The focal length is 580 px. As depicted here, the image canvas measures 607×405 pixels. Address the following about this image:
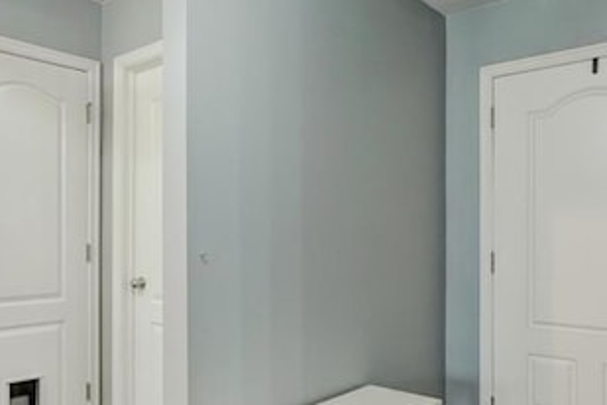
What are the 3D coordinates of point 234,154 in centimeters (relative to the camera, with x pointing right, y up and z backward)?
(-26, 17, -209)

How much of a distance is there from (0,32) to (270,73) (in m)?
1.43

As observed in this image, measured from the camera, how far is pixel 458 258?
349 centimetres

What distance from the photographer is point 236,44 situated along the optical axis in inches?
83.4

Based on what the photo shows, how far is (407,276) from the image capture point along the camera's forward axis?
3.12 m

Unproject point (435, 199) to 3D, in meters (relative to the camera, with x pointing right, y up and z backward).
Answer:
(0.73, 0.01, -3.42)

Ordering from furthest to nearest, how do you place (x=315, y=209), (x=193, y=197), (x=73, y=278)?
(x=73, y=278)
(x=315, y=209)
(x=193, y=197)

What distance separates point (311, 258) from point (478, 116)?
1562 mm

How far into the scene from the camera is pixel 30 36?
281cm

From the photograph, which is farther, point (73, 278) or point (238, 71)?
point (73, 278)

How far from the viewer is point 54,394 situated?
9.31 feet

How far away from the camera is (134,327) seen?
3018mm

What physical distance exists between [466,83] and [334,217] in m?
1.42

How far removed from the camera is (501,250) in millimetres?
3353

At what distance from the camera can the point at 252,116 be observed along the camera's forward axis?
2174 mm

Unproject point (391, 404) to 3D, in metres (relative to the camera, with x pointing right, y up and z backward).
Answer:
(0.35, -0.84, -2.41)

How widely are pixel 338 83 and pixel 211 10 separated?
0.81 metres

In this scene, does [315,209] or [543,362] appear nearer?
[315,209]

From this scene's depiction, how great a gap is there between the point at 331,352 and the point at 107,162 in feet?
5.23

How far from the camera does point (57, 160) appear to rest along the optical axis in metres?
2.90

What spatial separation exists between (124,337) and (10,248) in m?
0.76

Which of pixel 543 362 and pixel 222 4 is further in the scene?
pixel 543 362

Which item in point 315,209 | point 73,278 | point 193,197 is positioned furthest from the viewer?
point 73,278
